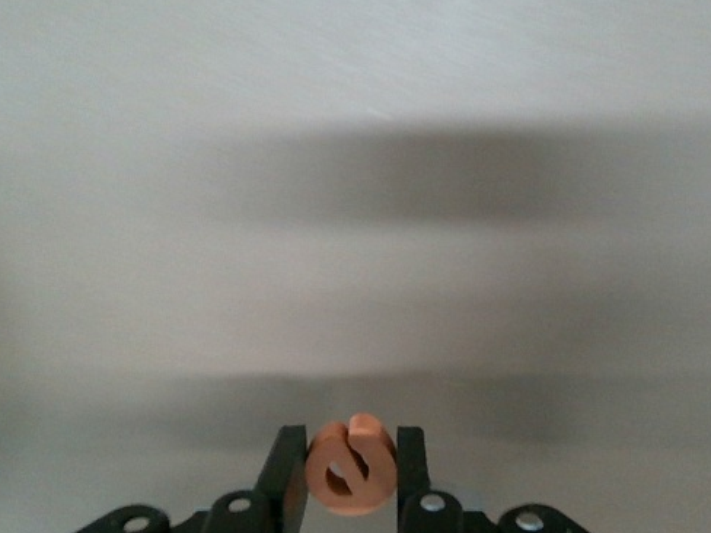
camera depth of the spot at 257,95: 6.8 inches
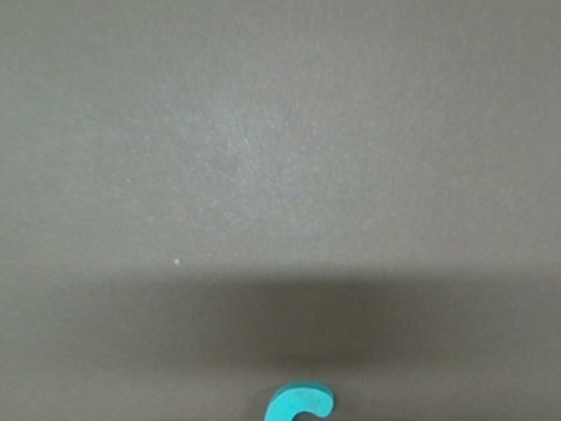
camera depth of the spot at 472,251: 7.5 inches
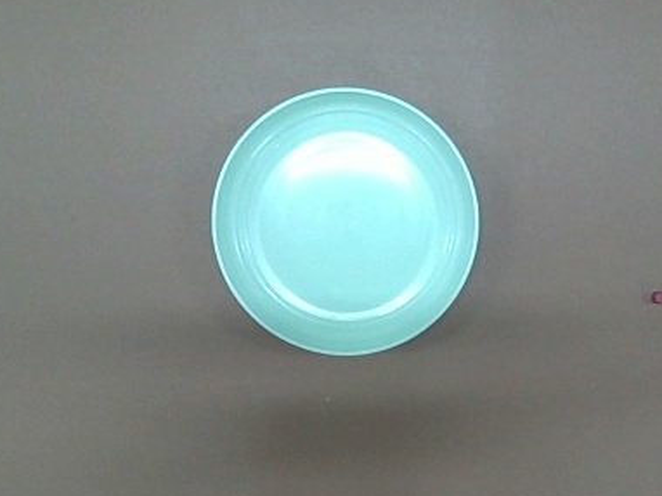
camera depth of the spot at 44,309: 21.4 inches
